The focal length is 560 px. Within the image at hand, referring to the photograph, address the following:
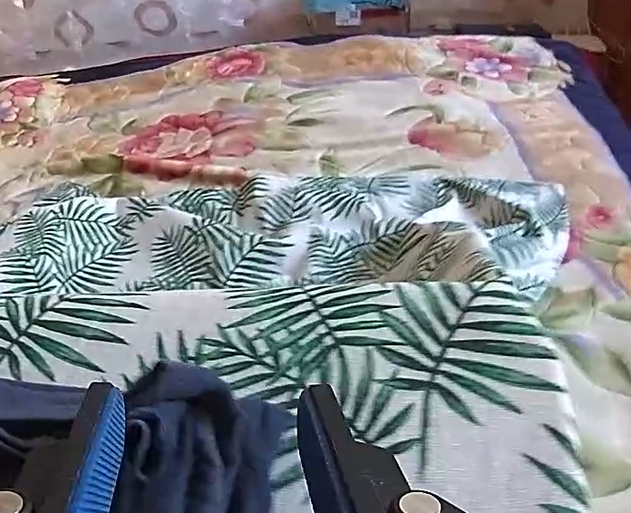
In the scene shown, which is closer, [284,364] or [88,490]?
[88,490]

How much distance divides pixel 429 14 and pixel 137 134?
3.747ft

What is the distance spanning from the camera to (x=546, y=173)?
0.764 meters

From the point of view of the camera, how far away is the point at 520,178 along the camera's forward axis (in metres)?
0.760

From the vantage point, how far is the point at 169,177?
83.5cm

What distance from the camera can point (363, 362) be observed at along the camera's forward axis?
223 mm

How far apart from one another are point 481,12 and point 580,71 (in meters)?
0.757

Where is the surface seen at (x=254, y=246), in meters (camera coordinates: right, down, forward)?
(-0.070, -0.012, 0.642)

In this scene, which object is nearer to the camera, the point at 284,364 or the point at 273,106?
the point at 284,364

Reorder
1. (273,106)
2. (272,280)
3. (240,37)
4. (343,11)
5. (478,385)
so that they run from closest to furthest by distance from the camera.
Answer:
(478,385), (272,280), (273,106), (343,11), (240,37)

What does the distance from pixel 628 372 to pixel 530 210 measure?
0.245 metres

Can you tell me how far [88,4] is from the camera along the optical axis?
1.697 m

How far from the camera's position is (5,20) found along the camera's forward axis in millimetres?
1714

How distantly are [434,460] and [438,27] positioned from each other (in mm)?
1768

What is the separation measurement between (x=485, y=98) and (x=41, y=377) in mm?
908

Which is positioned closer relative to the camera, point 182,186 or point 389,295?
point 389,295

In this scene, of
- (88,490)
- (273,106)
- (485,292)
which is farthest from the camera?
(273,106)

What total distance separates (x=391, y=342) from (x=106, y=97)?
1.092 metres

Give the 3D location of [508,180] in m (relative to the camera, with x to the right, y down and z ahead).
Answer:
(0.271, -0.103, 0.747)

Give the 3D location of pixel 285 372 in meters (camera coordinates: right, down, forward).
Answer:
(-0.012, 0.047, 0.223)

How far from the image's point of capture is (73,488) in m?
0.078

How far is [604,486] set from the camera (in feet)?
1.321

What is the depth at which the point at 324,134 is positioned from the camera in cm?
90.2
